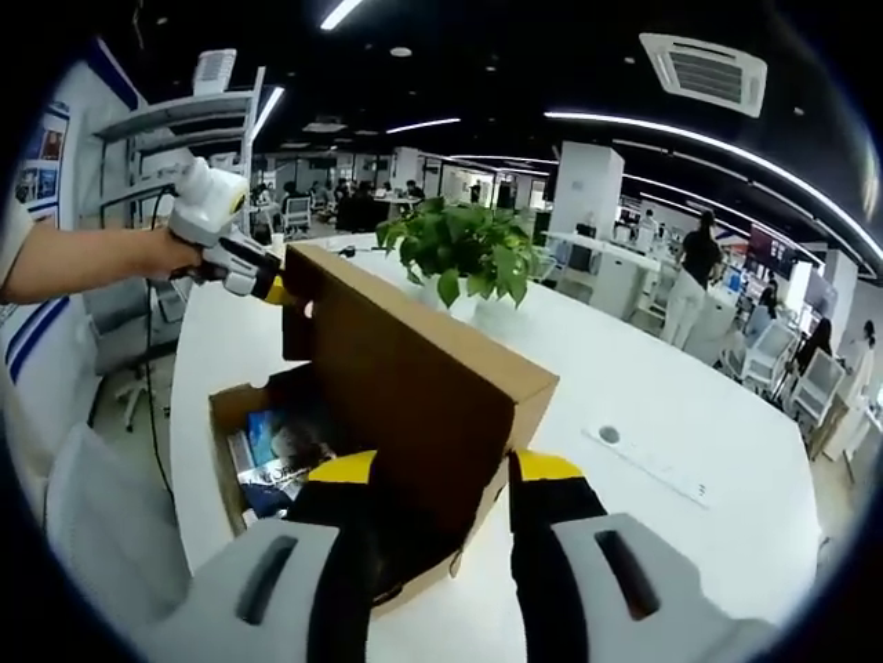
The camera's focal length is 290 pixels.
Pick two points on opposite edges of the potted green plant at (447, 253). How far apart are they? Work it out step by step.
Physical span ≈ 36.2 cm
Opposite edges: (379, 241), (535, 270)
Span in the image = √((535 − 379)² + (270 − 241)²) = 159 px
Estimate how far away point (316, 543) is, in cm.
4.9
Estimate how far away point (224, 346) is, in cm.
50.5
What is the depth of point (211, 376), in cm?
41.5
